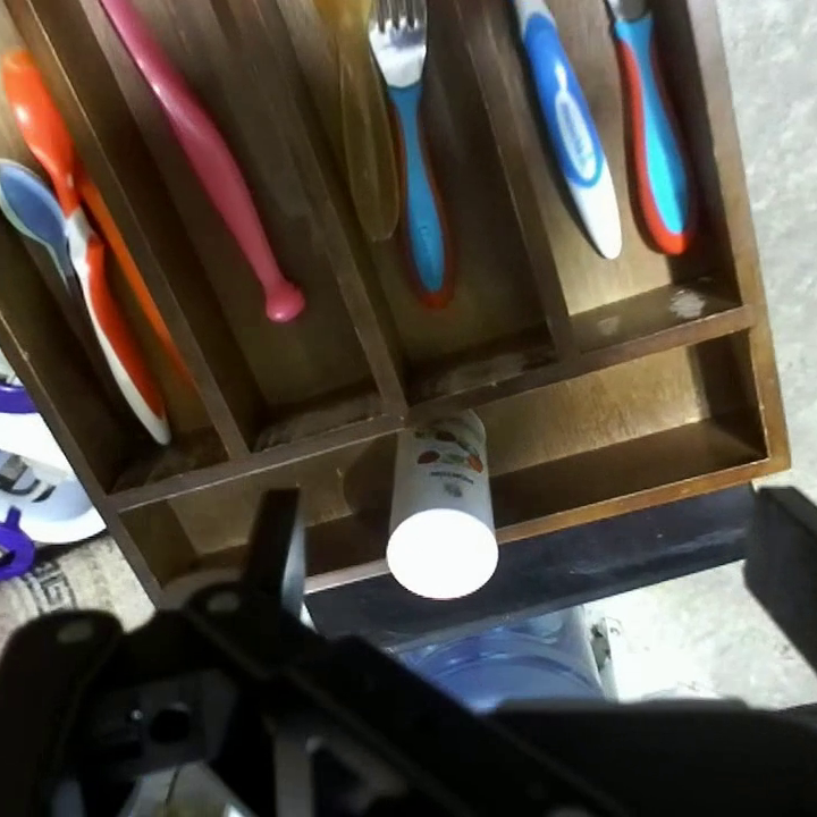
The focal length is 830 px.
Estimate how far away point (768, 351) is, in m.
0.316
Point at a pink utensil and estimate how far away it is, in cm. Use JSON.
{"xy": [210, 157], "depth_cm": 31.5}
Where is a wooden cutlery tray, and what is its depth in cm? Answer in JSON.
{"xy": [603, 355], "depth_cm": 31.7}
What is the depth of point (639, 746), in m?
0.090
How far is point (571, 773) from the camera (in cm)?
7.7
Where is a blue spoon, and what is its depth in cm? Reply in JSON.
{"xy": [28, 205], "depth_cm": 33.5}
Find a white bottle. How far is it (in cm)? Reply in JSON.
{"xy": [441, 554], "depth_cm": 30.5}
